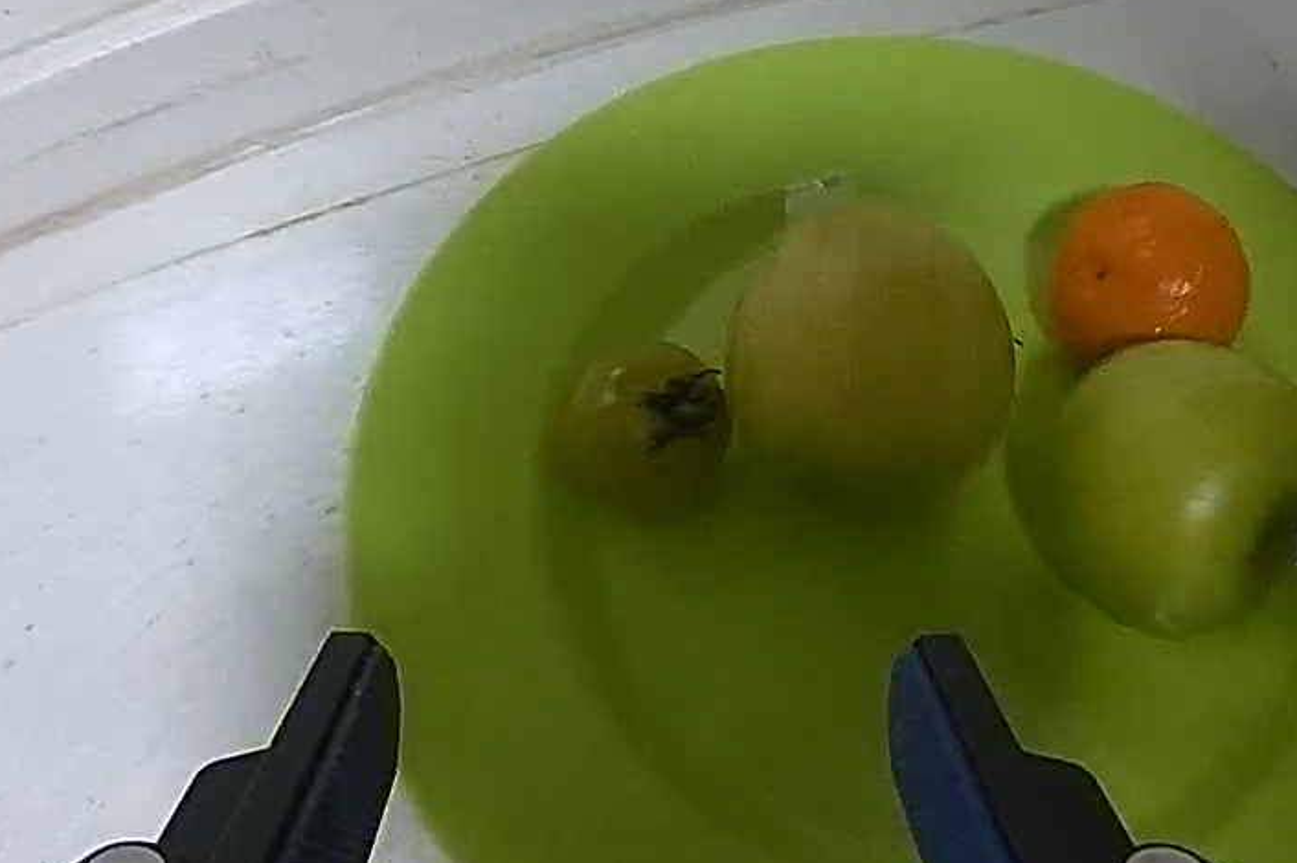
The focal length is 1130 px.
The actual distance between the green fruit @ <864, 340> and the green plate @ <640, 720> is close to 7 centimeters.
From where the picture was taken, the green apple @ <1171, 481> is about 16 centimeters away.
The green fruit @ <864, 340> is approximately 5 centimeters in width.
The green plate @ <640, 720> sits 18 centimeters from the camera.
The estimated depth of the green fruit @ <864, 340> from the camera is 18 centimeters.
